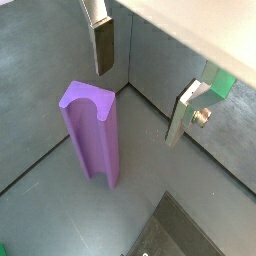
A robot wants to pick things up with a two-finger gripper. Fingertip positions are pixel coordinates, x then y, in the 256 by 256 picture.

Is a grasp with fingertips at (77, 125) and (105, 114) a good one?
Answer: No

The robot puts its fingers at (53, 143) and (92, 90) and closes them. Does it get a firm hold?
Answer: Yes

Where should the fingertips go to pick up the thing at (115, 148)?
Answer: [[58, 123], [124, 118]]

